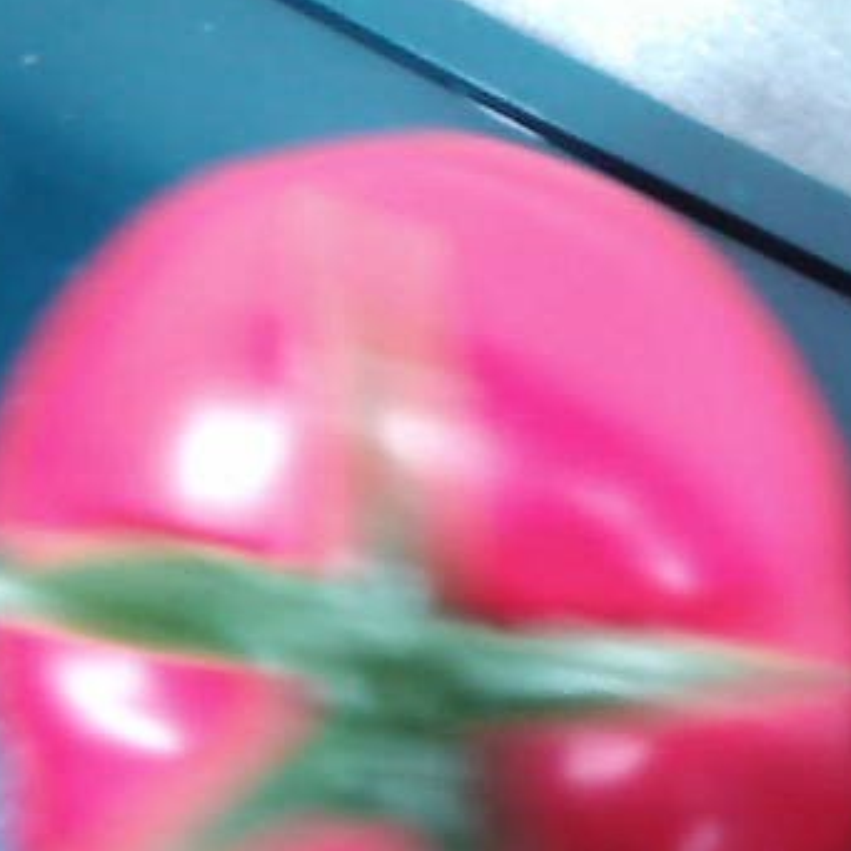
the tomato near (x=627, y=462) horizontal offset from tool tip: 1.5 cm right
